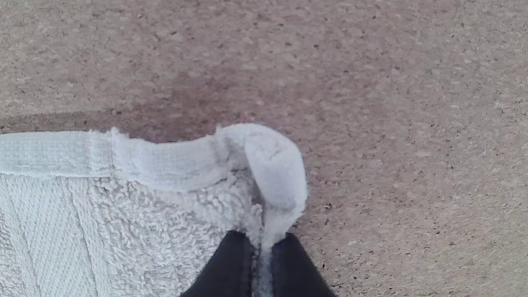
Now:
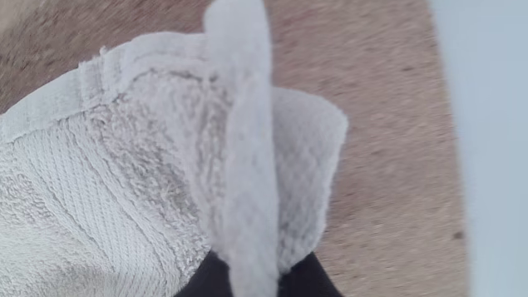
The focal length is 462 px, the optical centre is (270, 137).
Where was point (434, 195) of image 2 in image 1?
out of view
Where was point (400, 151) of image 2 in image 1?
out of view
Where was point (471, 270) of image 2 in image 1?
out of view
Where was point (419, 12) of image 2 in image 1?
out of view
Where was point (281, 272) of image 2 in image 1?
on the gripper
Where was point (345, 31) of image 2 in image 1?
out of view
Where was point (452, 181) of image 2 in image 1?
out of view
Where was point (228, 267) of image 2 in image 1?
on the gripper
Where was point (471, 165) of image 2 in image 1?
out of view
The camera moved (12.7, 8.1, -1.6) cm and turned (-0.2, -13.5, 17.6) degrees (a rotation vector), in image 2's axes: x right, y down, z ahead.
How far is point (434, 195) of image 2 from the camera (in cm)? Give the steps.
In image 1: out of view, so can't triangulate
Estimated depth ≈ 12.4 cm
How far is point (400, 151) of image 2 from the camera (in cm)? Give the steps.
In image 1: out of view, so can't triangulate
Estimated depth ≈ 12.1 cm
